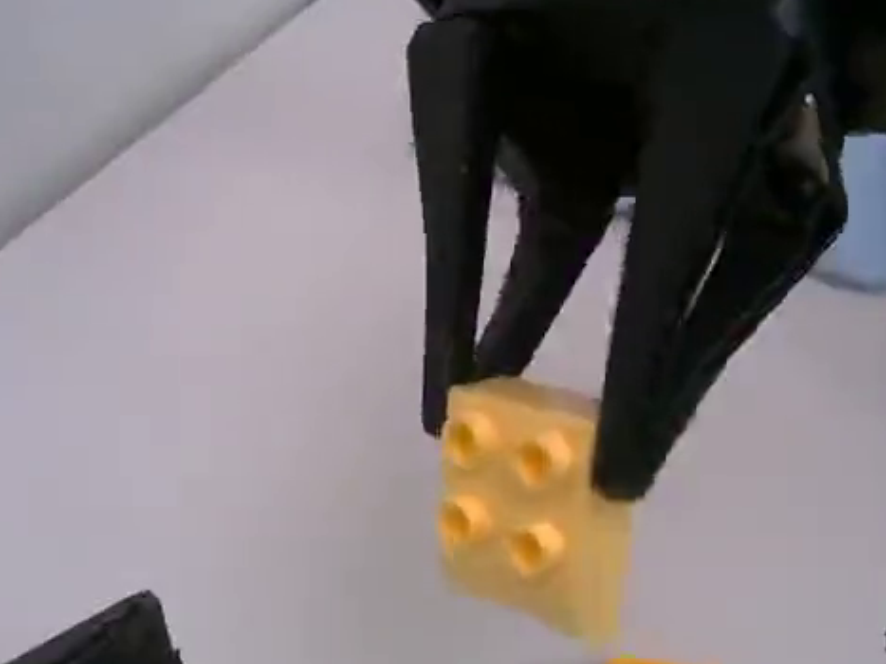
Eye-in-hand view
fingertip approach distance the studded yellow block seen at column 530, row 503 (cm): 3.7
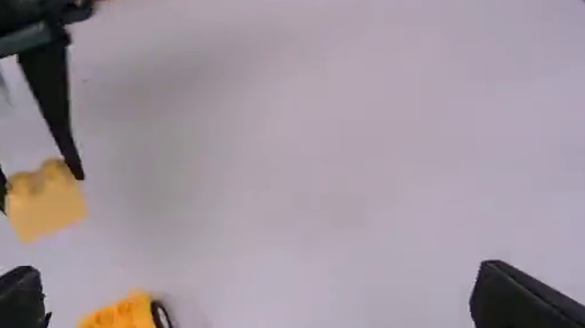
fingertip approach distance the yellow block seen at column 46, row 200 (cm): 10.2
